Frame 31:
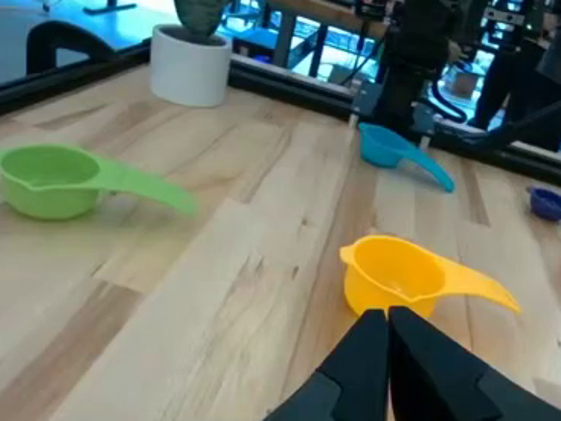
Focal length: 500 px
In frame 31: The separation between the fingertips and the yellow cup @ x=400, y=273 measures 10 inches.
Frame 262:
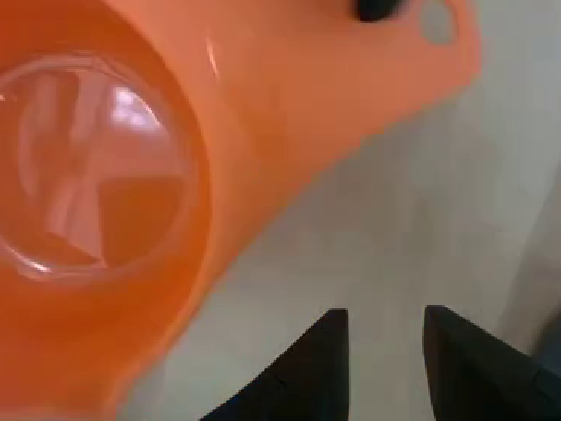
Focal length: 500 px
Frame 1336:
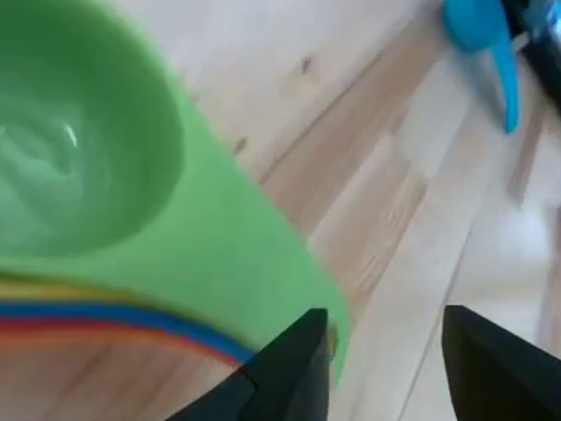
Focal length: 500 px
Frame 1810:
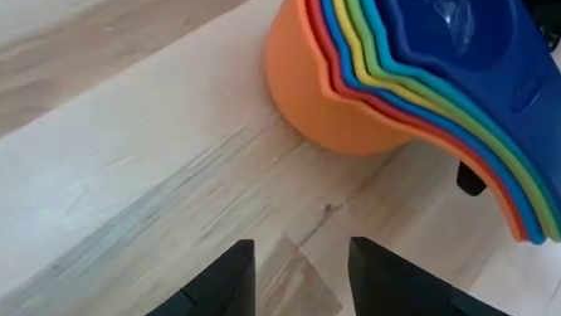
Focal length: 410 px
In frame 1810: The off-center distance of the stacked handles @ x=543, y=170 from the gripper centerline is 4 inches to the right.
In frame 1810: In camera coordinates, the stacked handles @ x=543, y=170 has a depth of 6 inches.
